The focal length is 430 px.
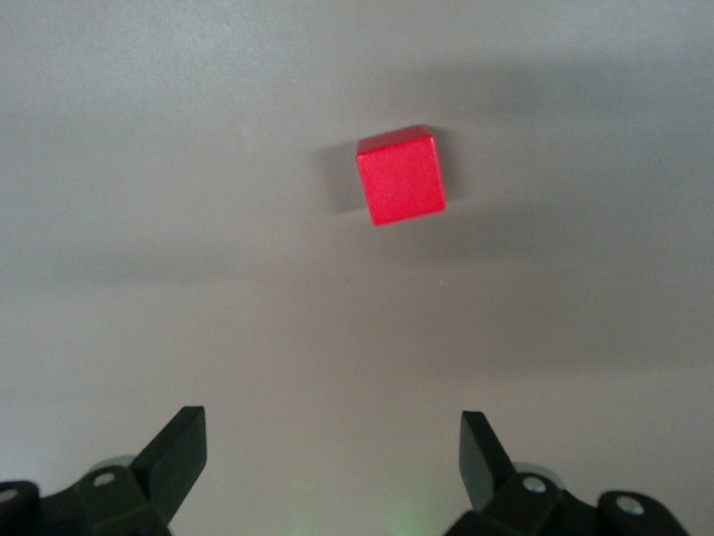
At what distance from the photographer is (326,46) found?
0.287 metres

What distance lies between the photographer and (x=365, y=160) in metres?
0.272

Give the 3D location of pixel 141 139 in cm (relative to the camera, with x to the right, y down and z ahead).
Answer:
(-16.1, -9.8, 31.6)

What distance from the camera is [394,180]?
276 mm

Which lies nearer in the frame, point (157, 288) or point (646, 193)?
point (646, 193)

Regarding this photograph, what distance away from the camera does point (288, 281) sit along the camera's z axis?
36.5 cm

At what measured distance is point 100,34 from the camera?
286 millimetres

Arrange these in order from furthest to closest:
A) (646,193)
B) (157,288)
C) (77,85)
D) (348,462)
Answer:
(348,462) → (157,288) → (646,193) → (77,85)

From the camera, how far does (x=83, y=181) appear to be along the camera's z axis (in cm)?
33.0

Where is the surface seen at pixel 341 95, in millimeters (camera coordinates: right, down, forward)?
(-13, -123, 300)

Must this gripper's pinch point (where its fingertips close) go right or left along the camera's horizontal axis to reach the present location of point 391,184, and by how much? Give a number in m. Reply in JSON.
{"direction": "right", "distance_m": 0.030}

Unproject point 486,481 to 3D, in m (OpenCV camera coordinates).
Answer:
(0.035, 0.057, 0.117)

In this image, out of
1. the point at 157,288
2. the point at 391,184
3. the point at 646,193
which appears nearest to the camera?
the point at 391,184

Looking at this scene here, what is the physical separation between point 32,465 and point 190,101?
1.433ft

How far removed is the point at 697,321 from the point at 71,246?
53.5cm

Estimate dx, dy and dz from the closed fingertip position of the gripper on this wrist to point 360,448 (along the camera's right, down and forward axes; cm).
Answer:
(1.1, 11.8, 28.0)

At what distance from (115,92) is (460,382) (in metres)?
0.366

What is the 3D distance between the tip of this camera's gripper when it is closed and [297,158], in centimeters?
21.7

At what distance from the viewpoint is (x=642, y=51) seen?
0.285m

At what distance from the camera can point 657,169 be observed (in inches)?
12.50

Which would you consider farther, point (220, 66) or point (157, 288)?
point (157, 288)

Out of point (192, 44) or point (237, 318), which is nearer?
point (192, 44)

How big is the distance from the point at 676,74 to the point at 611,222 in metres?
0.107

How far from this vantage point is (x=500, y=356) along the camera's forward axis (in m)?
0.391

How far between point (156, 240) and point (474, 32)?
11.13 inches

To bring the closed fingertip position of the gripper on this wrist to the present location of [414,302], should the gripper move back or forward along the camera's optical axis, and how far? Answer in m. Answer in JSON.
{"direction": "forward", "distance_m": 0.206}

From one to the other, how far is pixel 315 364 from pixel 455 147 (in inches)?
8.85
